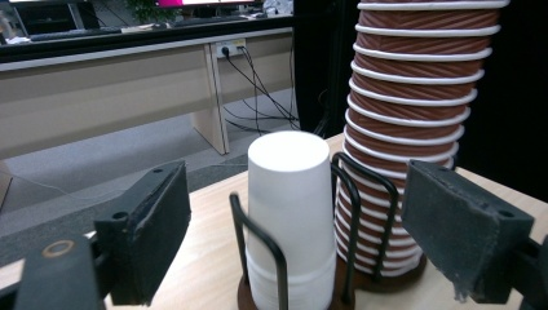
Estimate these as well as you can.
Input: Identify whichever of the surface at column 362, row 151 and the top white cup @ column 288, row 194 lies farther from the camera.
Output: the surface at column 362, row 151
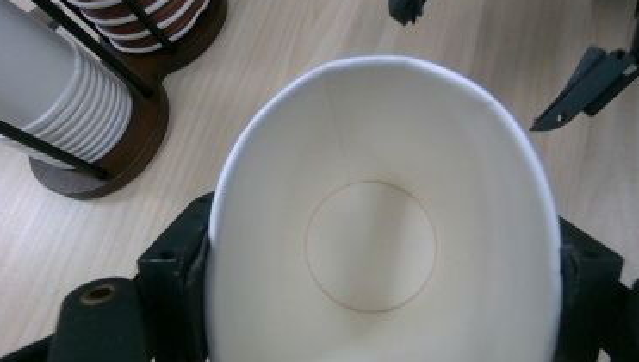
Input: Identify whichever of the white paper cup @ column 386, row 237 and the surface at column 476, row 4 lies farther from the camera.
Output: the surface at column 476, row 4
